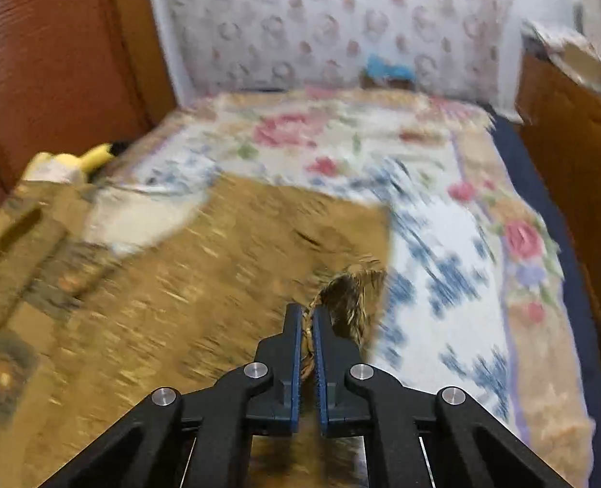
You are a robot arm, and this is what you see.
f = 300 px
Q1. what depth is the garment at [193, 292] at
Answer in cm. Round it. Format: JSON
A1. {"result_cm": 20}

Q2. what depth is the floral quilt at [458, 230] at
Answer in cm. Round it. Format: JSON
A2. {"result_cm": 21}

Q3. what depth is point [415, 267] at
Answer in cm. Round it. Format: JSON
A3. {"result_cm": 20}

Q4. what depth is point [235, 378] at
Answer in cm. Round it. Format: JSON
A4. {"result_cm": 8}

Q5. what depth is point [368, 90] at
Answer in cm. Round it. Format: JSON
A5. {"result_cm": 112}

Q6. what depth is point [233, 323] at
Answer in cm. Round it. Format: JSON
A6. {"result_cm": 18}

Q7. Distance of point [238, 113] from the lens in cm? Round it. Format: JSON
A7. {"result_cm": 113}

